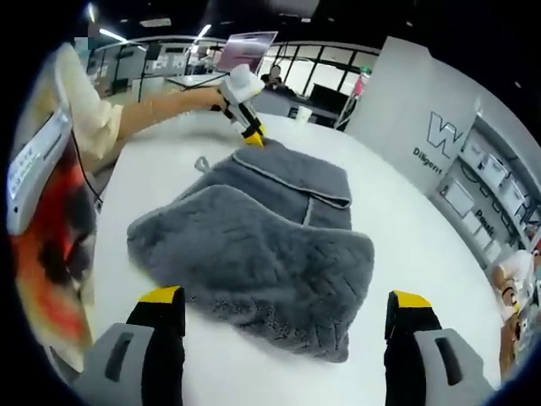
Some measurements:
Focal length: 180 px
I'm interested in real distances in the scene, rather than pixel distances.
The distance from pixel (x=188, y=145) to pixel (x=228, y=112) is twelve centimetres.
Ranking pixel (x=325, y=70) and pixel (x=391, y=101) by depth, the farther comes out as pixel (x=325, y=70).
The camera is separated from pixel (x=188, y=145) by thirty-five centimetres.
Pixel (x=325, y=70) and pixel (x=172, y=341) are four hundred sixty-nine centimetres apart.
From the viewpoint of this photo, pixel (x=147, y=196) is twenty-one centimetres away.
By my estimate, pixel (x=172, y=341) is five centimetres from the camera.
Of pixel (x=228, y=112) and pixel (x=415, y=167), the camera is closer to pixel (x=228, y=112).
